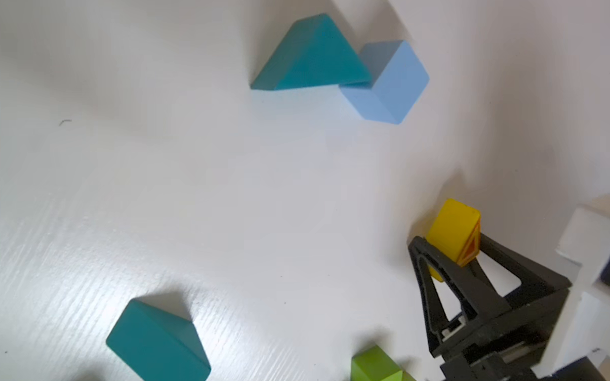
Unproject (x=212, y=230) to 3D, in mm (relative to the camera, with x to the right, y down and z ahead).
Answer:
(-53, 22, 188)

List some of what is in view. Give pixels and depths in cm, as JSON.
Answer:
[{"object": "patterned yellow wedge", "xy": [453, 229], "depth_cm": 26.6}]

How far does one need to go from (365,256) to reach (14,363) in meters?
0.22

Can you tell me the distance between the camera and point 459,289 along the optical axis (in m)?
0.23

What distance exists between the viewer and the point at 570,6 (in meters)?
0.29

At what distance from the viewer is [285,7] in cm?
17.9

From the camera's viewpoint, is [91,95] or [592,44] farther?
[592,44]

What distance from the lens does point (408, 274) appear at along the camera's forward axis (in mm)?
287

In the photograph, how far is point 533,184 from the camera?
1.116 ft

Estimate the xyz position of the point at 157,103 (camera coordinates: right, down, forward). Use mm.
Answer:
(-70, -38, 158)

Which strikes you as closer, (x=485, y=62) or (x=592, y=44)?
(x=485, y=62)

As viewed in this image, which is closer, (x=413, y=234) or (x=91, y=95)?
(x=91, y=95)

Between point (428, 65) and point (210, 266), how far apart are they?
0.600 feet

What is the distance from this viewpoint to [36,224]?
0.14 metres

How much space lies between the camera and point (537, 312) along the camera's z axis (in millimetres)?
202

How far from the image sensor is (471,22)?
0.24 meters

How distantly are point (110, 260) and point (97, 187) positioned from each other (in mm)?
37

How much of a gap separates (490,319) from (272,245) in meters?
0.14
